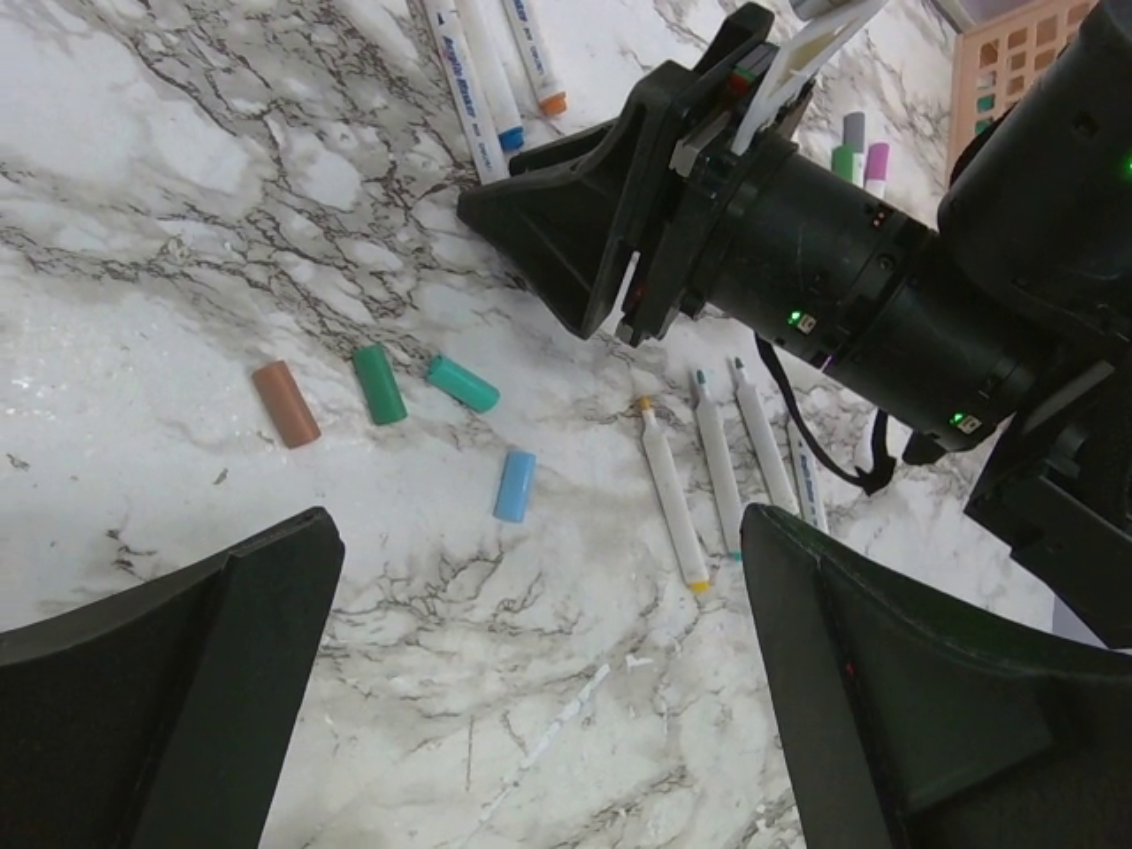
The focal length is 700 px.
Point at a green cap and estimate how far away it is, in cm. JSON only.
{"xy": [372, 363], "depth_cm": 26.4}
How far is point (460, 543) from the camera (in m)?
0.295
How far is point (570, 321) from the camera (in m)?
0.270
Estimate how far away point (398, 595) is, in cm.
27.8
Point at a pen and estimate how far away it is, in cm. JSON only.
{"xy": [710, 420], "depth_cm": 38.2}
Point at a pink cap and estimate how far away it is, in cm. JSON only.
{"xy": [878, 151], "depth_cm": 49.6}
